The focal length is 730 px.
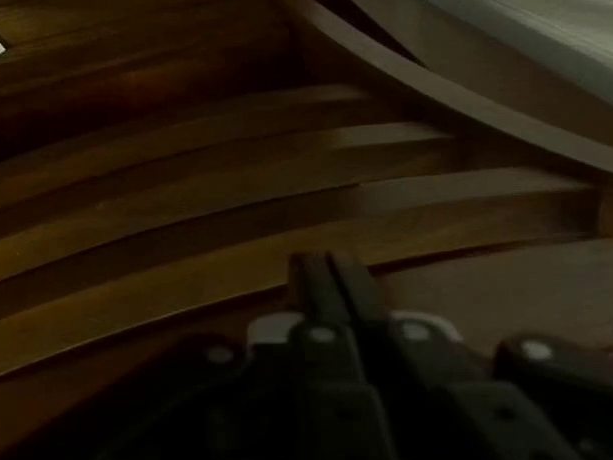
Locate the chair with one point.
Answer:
(153,285)

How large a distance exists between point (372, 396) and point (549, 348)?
0.039 m

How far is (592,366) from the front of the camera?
0.125 m

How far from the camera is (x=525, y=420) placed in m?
0.102

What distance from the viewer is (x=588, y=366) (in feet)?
0.408

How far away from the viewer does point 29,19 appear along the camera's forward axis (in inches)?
39.08

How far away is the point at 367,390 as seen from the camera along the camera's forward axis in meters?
0.107

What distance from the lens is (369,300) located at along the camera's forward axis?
0.491 feet

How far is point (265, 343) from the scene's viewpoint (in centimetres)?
13.2

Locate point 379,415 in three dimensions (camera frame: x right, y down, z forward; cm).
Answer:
(0.9, 2.5, 10.1)

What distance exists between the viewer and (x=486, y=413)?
0.103 m

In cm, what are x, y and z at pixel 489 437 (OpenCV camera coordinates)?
(2.3, 2.6, 9.8)

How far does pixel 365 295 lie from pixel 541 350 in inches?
1.41
